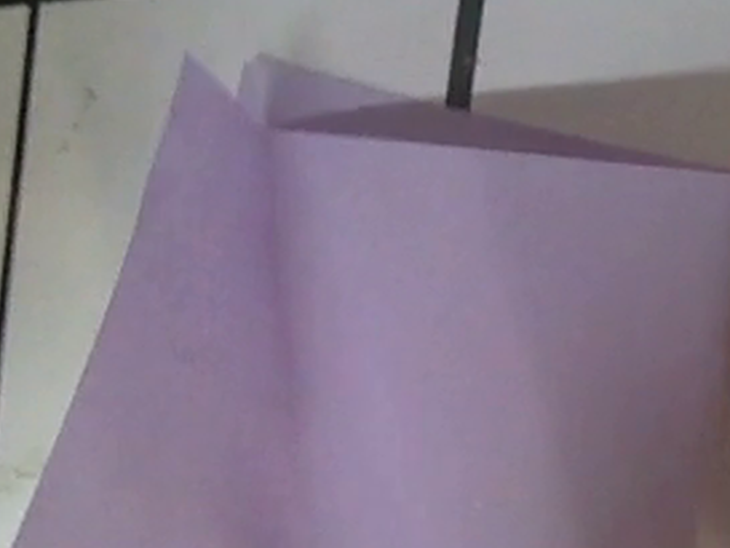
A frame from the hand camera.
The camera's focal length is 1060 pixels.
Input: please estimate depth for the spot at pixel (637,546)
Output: Close to 0.098 m.
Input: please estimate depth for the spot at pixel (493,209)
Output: Close to 0.112 m.
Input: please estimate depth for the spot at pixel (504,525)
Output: Close to 0.106 m.
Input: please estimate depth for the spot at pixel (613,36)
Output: Close to 0.110 m.
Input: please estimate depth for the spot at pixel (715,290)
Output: Close to 0.098 m.
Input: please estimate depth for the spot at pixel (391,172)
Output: Close to 0.123 m.
